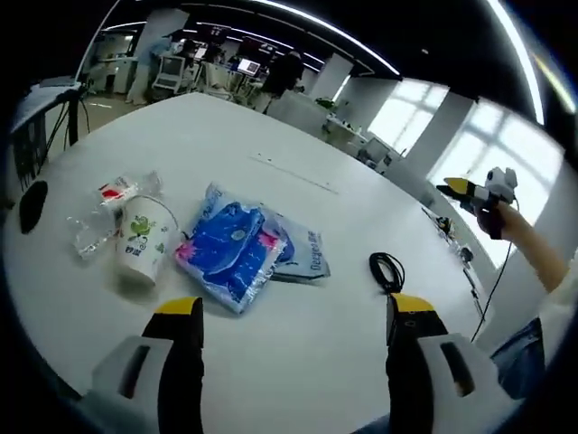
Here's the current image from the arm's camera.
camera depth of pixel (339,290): 11 in
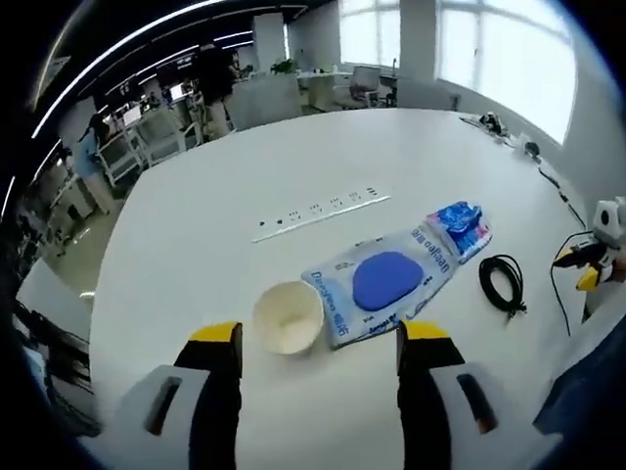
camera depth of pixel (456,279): 11 in
